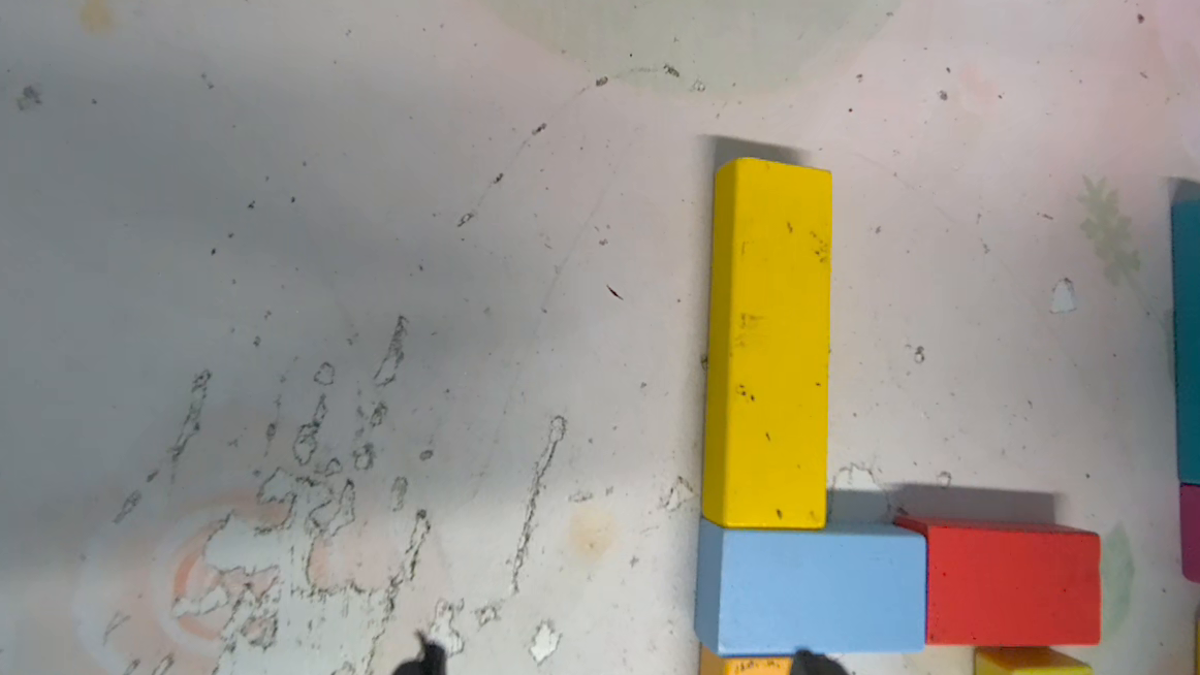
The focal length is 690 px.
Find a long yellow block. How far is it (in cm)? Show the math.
Pixel: (766, 342)
Opposite edges: (709, 342), (830, 346)
Span in pixels = √((830 - 709)² + (346 - 342)²) = 121 px
Physical span ≈ 3.3 cm
Depth = focal length · physical span / span in pixels = 690 · 3.3 / 121 = 18.8 cm
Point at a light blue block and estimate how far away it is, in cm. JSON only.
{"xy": [810, 586], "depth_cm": 17.7}
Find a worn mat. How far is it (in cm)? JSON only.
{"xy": [75, 256], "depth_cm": 15.5}
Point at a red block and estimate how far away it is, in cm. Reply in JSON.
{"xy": [1011, 586], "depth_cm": 19.4}
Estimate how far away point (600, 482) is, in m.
0.180
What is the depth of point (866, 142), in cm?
21.2
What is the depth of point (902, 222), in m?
0.213
